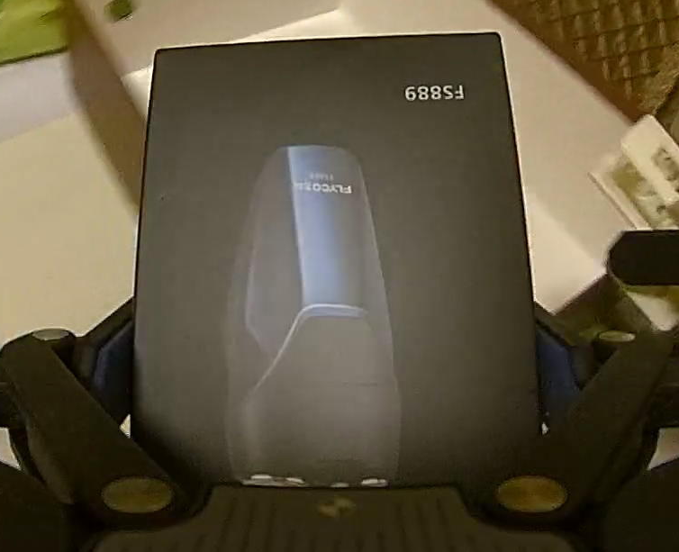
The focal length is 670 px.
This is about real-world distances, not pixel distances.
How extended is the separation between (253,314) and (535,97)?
349mm

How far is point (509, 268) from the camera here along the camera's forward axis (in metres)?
0.125

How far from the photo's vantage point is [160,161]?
133 millimetres

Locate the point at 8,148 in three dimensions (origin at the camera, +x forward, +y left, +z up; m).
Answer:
(0.421, 0.230, 0.081)

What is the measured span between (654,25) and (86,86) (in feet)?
2.006

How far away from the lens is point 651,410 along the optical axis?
0.083m

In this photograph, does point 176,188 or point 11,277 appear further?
point 11,277

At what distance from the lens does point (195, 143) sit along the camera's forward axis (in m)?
0.133

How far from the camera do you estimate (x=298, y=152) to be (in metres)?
0.131

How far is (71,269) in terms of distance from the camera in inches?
15.05

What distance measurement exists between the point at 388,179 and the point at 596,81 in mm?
301

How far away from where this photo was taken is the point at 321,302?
0.123 metres

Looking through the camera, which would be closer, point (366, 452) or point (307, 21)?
point (366, 452)

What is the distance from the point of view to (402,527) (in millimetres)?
60

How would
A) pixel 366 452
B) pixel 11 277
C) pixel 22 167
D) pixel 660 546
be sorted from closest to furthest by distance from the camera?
pixel 660 546
pixel 366 452
pixel 11 277
pixel 22 167

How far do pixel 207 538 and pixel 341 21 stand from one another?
542 mm

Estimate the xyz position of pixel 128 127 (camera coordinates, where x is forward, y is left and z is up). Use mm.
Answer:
(329, 109, 74)

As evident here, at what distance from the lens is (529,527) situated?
6.2 centimetres

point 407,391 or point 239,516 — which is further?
point 407,391

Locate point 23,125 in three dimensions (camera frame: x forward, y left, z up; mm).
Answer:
(435, 227, 100)

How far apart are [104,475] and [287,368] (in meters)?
0.056

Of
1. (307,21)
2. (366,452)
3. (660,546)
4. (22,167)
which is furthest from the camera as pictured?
(307,21)
